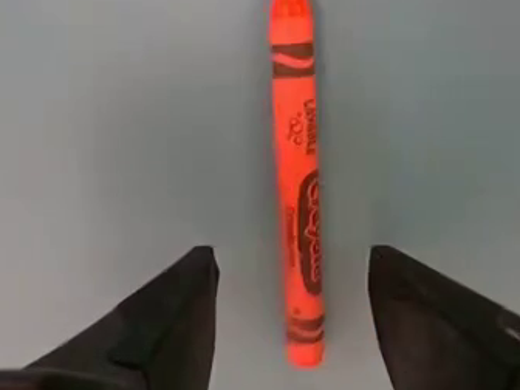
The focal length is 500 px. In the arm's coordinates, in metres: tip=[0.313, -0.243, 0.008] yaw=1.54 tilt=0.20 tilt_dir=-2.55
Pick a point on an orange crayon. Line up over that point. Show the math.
Orange crayon: pixel (296, 164)
Spot straight below the gripper: (292, 271)
Offset right in the image ≈ 0.001 m
Offset up in the image ≈ 0.023 m
Image right, in the arm's axes = (cos(yaw), sin(yaw)) = (cos(1.54), sin(1.54)) = (0.031, 1.000)
Image up, in the arm's axes = (-sin(yaw), cos(yaw)) = (-1.000, 0.031)
Move = offset right × image right + offset up × image up = 0.001 × (0.031, 1.000) + 0.023 × (-1.000, 0.031) = (-0.023, 0.002) m
New position = tip + move = (0.313, -0.243) + (-0.023, 0.002) = (0.290, -0.241) m
Distance to move = √((-0.023)² + 0.002²) = 0.023 m
Lined up to begin with (within 0.02 m)? 0.023 ≥ 0.02, so no
